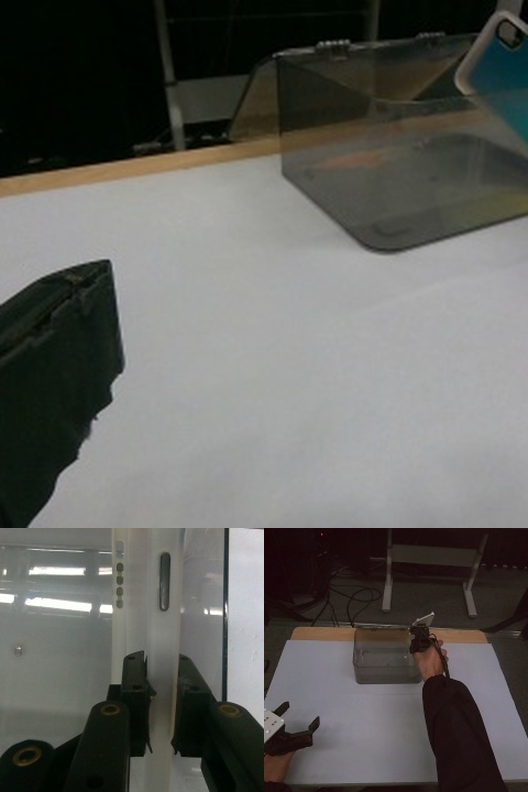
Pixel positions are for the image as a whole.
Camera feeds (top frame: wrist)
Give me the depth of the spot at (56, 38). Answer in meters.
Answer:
The camera sees the spot at (56, 38) at a depth of 1.613 m.
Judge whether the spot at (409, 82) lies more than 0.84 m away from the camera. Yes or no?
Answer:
No
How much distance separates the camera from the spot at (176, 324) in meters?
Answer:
Relative to the camera, the spot at (176, 324) sits at a depth of 0.265 m.
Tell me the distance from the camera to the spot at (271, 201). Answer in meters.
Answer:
The spot at (271, 201) sits 0.380 m from the camera.
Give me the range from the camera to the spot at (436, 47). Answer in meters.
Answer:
The spot at (436, 47) has a depth from the camera of 0.432 m.
